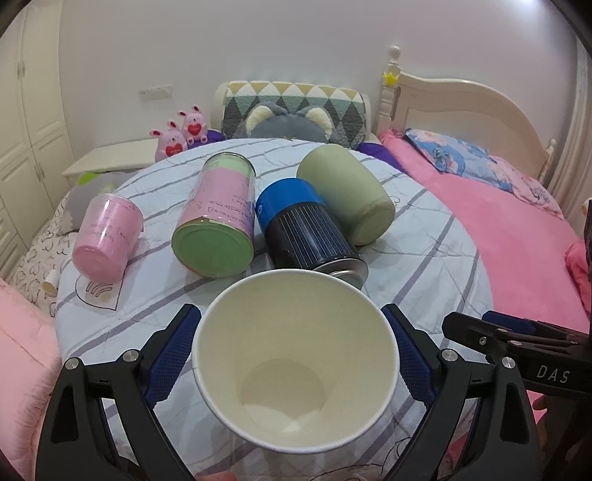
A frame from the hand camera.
green-bottomed jar visible = Yes.
pink cup pixel = x=106, y=234
estimated depth of point x=410, y=298 (m) = 0.192
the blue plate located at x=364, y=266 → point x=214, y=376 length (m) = Not in this picture.
distance from camera to point x=382, y=217 (m) = 0.220
